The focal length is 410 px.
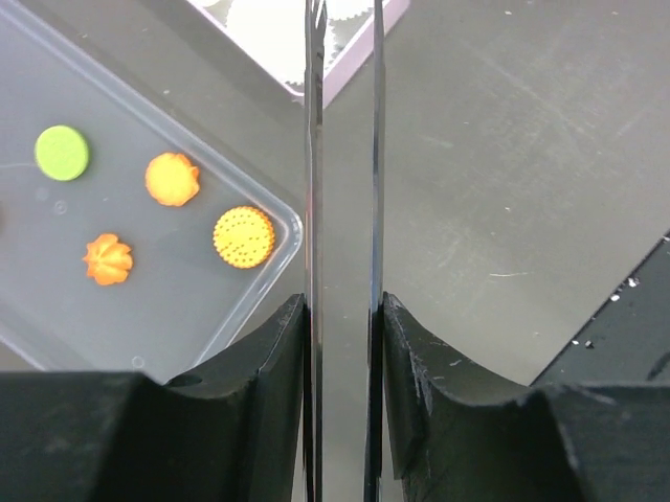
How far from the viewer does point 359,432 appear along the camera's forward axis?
34.2 centimetres

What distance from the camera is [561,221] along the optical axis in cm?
30.5

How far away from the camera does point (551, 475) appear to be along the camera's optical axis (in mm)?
30

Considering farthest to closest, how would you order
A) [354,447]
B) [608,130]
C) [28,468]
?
[354,447]
[608,130]
[28,468]

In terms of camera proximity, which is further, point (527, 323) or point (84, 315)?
point (84, 315)

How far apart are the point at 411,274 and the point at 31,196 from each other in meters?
0.333

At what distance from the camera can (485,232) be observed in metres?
0.313

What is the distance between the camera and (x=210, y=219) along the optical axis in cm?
33.5

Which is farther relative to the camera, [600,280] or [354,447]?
[354,447]

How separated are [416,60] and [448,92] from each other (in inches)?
1.36

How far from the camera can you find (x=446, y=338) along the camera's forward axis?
1.066 ft

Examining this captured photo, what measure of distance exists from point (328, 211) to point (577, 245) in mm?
191

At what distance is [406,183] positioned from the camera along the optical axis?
316mm

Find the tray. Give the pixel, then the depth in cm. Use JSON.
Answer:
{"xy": [209, 314], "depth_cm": 34.4}

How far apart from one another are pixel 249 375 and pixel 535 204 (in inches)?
11.35

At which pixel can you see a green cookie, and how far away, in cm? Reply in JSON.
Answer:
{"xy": [62, 153], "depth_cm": 33.5}

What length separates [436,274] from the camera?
321 millimetres

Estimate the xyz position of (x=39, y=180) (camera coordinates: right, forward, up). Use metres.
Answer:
(-0.260, 0.349, 0.062)

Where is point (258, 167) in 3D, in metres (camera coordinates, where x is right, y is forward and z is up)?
(-0.066, 0.327, 0.067)
